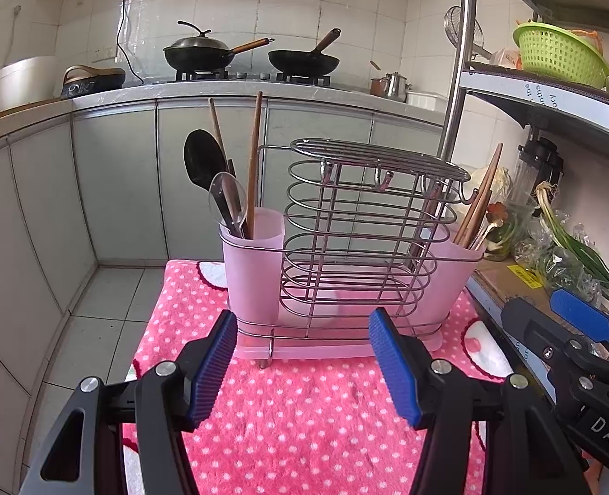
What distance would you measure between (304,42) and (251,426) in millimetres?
1581

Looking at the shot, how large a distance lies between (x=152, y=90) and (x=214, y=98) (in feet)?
0.750

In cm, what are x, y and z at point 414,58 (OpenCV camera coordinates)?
(59.6, -101.8, 116.5)

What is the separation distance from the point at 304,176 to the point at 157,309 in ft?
2.631

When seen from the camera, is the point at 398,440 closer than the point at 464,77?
Yes

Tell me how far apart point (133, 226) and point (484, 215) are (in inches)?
45.68

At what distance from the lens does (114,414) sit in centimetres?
5.7

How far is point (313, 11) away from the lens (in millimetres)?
1085

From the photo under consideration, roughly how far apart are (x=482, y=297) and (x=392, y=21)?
1.575 metres

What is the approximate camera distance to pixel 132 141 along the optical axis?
0.809 m

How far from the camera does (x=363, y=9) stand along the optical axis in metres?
1.100

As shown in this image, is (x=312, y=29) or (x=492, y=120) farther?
(x=312, y=29)

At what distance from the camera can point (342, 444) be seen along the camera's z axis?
22.8 centimetres

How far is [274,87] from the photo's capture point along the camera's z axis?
819 millimetres

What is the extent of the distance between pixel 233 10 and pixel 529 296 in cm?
165.8

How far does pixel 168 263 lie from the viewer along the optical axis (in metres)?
0.424

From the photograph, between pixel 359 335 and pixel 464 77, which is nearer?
pixel 359 335

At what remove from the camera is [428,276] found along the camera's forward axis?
275mm

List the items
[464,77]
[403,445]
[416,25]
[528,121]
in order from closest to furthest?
1. [403,445]
2. [464,77]
3. [528,121]
4. [416,25]

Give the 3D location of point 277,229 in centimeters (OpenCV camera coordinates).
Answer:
(-2.5, -1.6, 25.3)

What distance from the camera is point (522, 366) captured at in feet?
1.114

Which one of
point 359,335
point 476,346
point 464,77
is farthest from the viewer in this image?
point 464,77

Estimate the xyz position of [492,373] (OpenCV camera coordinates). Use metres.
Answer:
(0.264, 0.177, 0.295)
